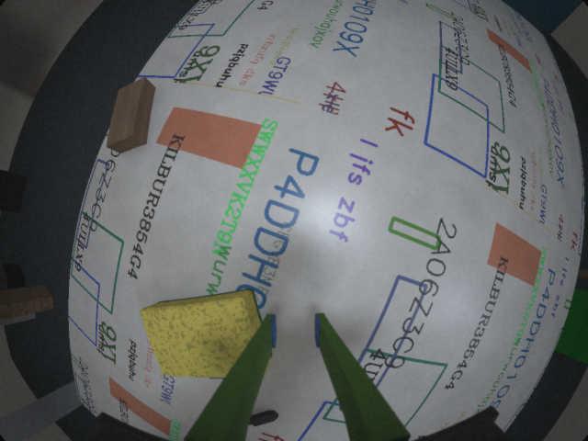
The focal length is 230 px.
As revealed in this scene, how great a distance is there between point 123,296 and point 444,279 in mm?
319

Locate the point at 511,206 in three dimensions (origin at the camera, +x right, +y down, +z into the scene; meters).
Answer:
(0.234, -0.015, 0.163)

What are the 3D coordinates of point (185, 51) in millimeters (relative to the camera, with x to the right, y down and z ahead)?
(-135, -209, 203)

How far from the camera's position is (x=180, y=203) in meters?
0.19

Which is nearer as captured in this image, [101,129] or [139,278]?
[139,278]

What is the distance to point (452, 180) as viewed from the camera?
0.561ft

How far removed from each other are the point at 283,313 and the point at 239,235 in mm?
73

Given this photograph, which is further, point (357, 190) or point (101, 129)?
point (101, 129)

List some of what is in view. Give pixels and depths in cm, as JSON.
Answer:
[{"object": "sponge", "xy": [201, 333], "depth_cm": 14.5}, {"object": "plug", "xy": [263, 418], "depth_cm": 15.9}, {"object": "block", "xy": [131, 116], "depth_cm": 17.1}]

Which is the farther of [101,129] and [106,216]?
[101,129]

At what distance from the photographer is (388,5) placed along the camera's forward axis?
0.626ft

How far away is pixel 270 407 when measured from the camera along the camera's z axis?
167 millimetres

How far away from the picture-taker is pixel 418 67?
18.1cm

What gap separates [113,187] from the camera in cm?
19.5

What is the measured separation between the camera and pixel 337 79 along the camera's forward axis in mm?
185

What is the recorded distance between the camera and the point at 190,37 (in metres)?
0.20

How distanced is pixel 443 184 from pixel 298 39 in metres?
0.21

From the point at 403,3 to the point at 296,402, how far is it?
1.683 feet
